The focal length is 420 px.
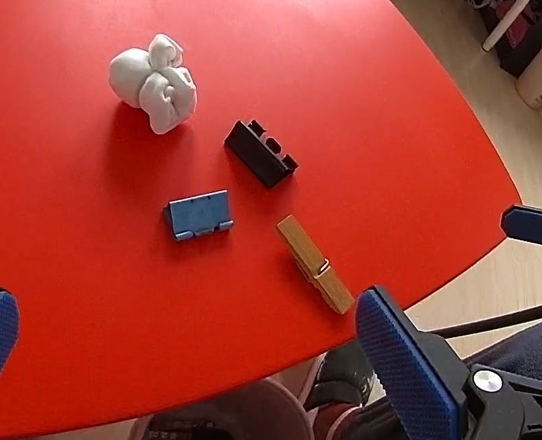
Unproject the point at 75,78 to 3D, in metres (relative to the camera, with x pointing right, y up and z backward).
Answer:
(-0.119, 0.087, -0.227)

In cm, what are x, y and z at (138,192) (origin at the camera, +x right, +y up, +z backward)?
(-6.9, 1.4, -21.1)

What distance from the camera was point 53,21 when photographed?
240 mm

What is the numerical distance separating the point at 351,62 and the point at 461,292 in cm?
76.8

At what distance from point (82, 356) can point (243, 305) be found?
0.08 metres

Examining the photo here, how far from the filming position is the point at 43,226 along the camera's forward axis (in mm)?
183

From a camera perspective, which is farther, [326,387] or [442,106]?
[326,387]

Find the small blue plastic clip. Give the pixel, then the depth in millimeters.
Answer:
[197, 215], 207 millimeters

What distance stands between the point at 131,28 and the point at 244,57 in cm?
8.5

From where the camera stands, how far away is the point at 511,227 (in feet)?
0.63

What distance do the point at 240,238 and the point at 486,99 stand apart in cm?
148.9

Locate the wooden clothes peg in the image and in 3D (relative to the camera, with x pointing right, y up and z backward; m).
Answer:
(312, 264), at (0.022, -0.024, -0.220)

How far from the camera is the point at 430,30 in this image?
1.46 metres

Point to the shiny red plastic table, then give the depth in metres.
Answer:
(61, 4), 0.251 metres

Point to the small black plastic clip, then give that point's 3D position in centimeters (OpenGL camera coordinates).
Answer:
(259, 153), at (-0.6, 3.8, -23.5)

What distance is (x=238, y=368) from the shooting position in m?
0.19

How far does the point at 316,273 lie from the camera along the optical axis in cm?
22.0

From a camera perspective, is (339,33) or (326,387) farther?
(326,387)

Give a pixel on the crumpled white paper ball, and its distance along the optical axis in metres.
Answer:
(154, 81), 0.201 metres

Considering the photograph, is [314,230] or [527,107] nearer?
[314,230]

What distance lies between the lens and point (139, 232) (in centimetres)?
20.2

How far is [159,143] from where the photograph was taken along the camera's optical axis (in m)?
0.23
